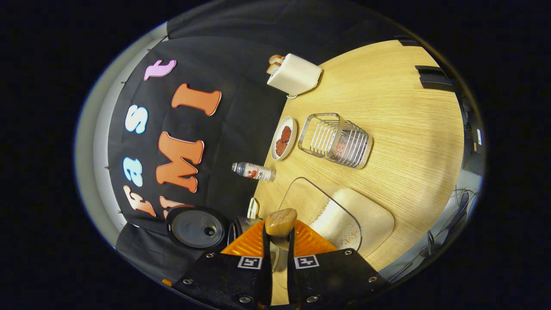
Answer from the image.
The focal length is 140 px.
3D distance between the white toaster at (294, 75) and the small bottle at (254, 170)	41.3 cm.
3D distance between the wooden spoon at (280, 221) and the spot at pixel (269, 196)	50.8 cm.
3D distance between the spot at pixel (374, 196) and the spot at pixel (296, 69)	43.5 cm.
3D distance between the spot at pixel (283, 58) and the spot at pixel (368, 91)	30.9 cm.
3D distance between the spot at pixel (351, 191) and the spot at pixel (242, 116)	65.7 cm.
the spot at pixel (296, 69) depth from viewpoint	34.6 cm.
